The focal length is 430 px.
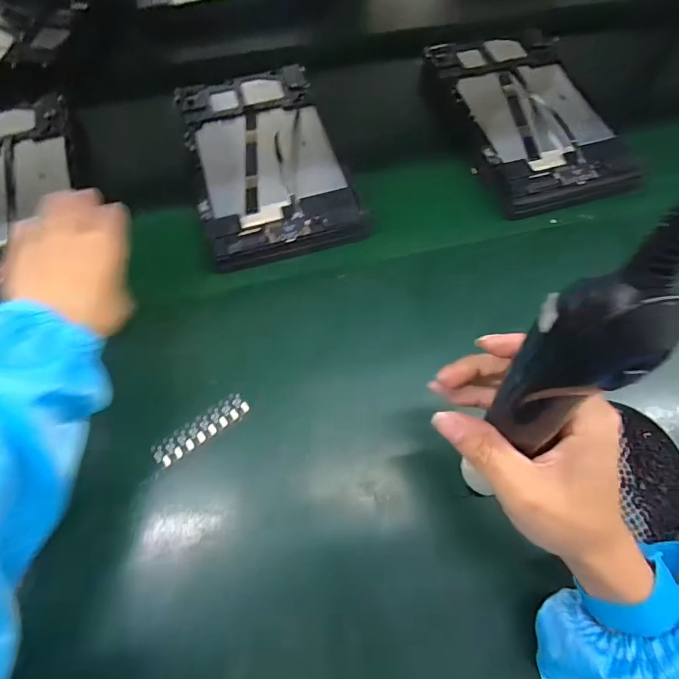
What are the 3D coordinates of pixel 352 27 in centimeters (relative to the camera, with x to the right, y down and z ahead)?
(1.8, -44.5, 60.7)

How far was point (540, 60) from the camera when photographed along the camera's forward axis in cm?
48.1

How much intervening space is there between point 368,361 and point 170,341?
7.39 inches

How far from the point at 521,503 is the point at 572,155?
382mm

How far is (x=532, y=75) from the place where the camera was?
480mm

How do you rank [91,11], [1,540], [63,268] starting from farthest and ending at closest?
[91,11] > [63,268] > [1,540]

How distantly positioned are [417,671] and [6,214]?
582mm

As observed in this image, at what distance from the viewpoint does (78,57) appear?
51.8 cm

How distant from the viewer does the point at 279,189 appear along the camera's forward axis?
0.416m

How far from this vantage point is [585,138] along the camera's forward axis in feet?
1.465

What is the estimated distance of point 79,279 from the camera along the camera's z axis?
28.9 cm

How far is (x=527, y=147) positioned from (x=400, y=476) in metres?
0.364

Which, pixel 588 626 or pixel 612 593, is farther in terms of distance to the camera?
pixel 588 626

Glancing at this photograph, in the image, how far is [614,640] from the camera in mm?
224

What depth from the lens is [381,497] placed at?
434 mm

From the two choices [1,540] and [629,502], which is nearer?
[1,540]

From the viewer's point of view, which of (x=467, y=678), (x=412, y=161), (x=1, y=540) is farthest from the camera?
(x=412, y=161)

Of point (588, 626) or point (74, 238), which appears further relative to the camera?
point (74, 238)

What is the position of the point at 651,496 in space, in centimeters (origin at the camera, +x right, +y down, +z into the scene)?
(22.7, 11.5, 31.0)

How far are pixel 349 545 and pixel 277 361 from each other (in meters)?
0.206

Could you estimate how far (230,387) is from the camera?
41.6 cm

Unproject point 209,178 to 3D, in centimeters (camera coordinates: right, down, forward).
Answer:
(-12.8, -15.9, 41.9)

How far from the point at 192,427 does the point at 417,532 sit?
0.805 feet
